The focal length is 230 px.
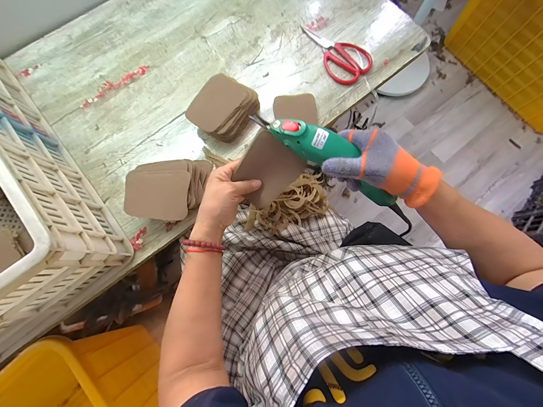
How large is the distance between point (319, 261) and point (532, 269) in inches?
9.89

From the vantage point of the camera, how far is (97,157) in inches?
19.35

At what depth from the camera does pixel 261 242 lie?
45.2 cm

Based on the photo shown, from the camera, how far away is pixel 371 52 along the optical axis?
0.539m

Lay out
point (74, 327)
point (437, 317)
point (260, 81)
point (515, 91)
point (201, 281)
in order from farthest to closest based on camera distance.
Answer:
point (515, 91), point (74, 327), point (260, 81), point (201, 281), point (437, 317)

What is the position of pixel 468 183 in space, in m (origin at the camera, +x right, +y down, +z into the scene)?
(0.899, -0.093, 1.059)

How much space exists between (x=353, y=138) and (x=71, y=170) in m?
0.522

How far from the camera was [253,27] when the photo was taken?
0.568 m

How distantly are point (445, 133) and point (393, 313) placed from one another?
1.192 m

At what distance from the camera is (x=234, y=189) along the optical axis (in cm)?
34.2

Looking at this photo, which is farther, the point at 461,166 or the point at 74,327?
the point at 461,166

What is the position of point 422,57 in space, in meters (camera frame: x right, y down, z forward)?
(0.758, -0.734, 1.166)

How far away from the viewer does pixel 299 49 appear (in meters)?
0.549

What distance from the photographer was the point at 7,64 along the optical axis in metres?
0.553

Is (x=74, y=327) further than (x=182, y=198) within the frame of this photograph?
Yes

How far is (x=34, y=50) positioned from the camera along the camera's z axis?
1.845 ft

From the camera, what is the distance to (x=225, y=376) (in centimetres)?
30.6

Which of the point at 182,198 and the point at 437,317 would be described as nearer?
the point at 437,317

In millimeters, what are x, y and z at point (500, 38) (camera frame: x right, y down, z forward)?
(1005, -723, 1017)

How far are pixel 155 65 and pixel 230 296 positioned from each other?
0.548 m

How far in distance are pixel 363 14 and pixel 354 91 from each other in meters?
0.229

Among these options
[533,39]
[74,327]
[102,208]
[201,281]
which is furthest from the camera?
[533,39]

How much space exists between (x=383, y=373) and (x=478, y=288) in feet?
0.481
